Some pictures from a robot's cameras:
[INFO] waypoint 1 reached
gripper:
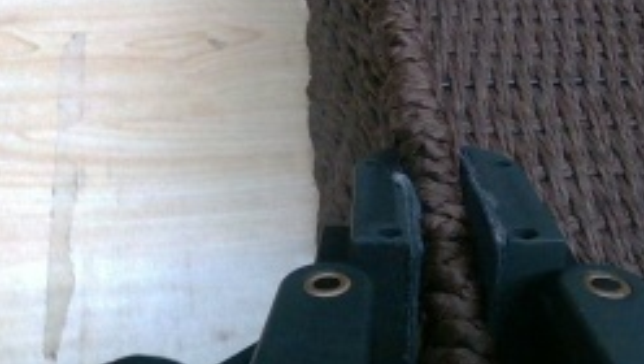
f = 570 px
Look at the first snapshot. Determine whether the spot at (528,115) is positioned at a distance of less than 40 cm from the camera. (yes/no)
Yes
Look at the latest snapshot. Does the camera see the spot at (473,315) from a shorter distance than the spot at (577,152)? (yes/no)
Yes
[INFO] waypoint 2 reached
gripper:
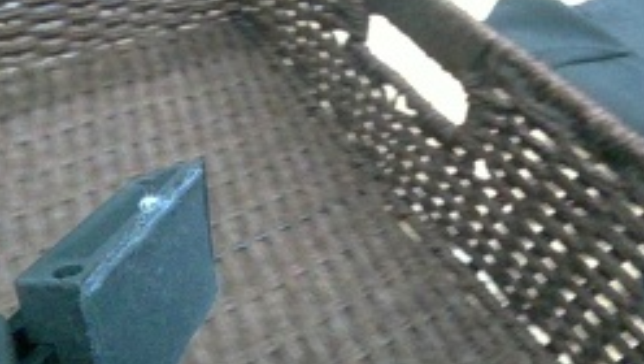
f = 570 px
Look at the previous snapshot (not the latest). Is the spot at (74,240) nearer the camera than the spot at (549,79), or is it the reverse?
The spot at (74,240)
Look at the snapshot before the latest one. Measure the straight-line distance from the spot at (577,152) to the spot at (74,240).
About 20.0 cm
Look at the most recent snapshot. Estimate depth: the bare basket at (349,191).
About 31.3 cm
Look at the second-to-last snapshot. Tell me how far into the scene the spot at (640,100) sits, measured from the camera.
About 24.4 cm
